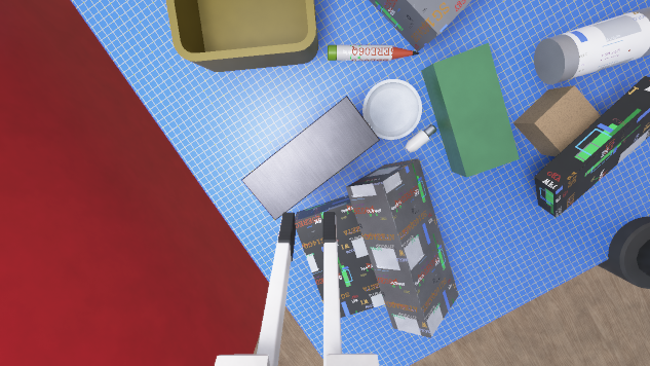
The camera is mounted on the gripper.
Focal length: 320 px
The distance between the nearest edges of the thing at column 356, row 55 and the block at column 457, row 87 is 0.7 in.
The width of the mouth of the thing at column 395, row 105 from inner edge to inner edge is 2.4 in.
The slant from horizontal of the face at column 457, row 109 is 0 degrees.
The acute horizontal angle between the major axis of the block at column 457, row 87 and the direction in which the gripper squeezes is 70 degrees.
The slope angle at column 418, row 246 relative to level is 47 degrees.
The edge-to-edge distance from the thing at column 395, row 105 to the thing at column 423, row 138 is 0.3 in.
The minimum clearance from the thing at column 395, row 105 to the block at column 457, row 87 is 0.5 in.
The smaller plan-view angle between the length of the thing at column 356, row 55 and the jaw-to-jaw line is 1 degree.
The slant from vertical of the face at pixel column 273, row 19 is 90 degrees.
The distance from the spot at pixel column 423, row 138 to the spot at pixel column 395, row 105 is 2.0 in.
